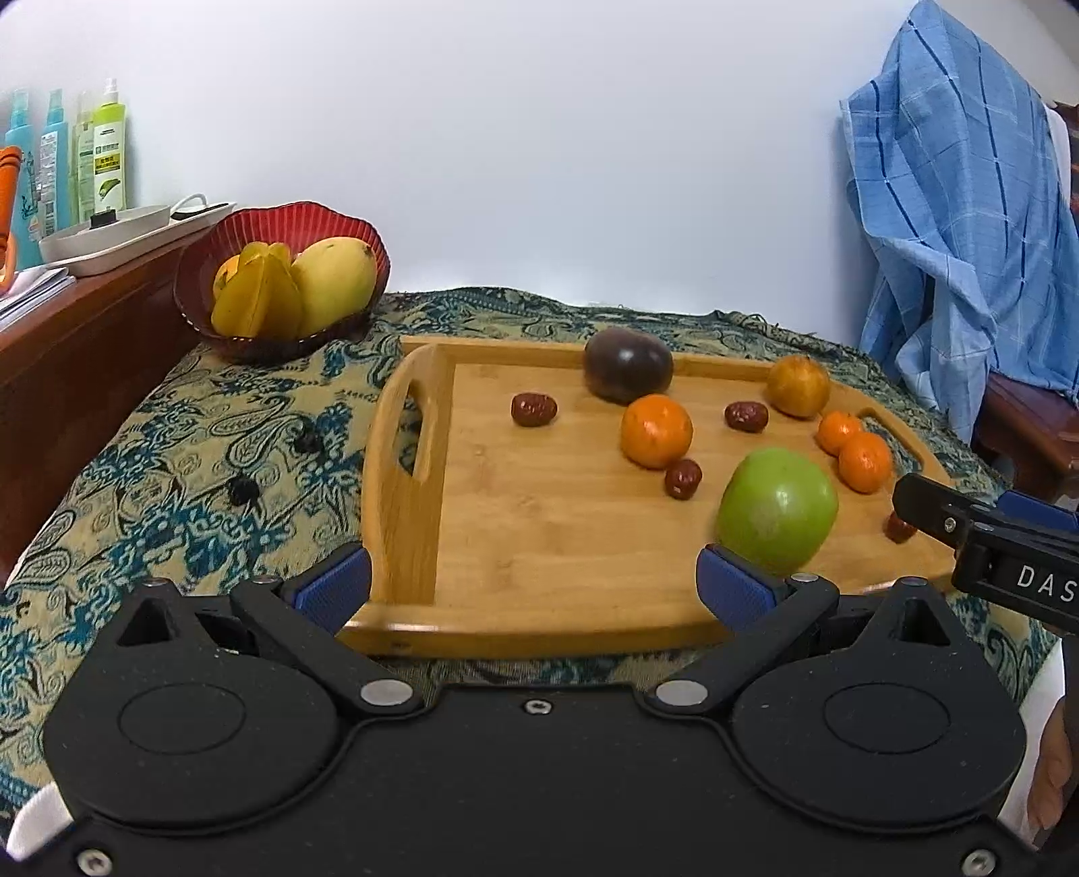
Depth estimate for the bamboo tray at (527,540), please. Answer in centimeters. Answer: 23.2 centimeters
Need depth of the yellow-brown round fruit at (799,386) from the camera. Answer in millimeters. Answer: 344 millimeters
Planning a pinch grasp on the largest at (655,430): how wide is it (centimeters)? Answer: 4.1 centimeters
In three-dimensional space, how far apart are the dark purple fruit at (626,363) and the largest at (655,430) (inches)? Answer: 2.9 inches
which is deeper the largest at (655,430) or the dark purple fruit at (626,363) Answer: the dark purple fruit
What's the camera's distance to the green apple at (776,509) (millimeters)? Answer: 197 millimeters
